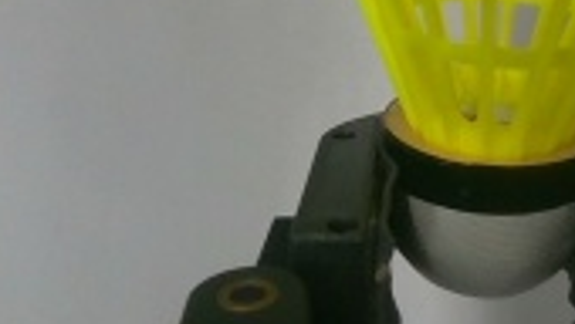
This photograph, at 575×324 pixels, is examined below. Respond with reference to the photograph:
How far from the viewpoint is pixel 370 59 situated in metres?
0.205

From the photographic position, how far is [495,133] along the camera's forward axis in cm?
8.0

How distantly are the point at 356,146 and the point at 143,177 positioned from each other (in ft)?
0.418

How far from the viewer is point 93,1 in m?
0.219

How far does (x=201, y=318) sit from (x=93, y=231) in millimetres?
149

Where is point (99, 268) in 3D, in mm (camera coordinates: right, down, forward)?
(-49, 28, 209)

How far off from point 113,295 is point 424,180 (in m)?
0.141

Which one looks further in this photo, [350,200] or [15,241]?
[15,241]

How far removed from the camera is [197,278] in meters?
0.205

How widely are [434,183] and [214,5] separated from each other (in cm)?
14.2

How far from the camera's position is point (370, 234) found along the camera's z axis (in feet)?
0.248

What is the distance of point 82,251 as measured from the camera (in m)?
0.211

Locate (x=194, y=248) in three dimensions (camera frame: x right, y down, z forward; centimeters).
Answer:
(-2.4, 2.3, 20.6)

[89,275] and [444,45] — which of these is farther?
[89,275]

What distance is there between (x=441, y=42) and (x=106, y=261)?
15.5 centimetres

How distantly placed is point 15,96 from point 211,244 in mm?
70

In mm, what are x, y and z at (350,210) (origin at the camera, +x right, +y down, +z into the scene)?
(7, 5, 77)

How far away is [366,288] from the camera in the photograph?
0.072 m

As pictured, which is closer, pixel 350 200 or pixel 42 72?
pixel 350 200

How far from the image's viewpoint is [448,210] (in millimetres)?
85

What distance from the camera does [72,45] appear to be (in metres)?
0.219
